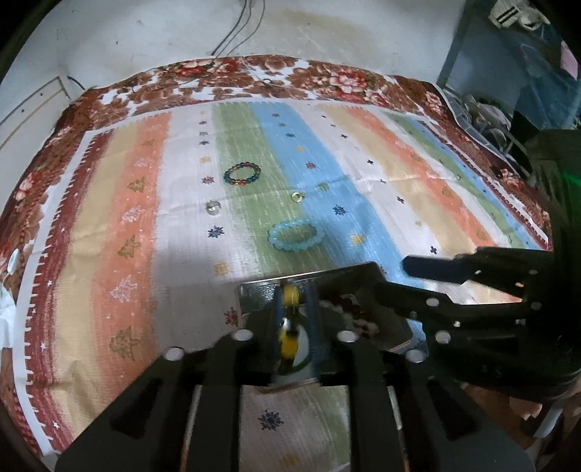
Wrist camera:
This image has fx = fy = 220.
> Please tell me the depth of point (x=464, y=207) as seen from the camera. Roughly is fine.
~43 cm
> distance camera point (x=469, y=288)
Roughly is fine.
~28 cm
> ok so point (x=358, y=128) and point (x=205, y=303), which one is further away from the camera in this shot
point (x=358, y=128)
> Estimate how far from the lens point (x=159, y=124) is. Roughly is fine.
~44 cm
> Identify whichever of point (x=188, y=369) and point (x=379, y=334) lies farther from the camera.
point (x=379, y=334)
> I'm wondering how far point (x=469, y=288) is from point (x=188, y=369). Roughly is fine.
~40 cm
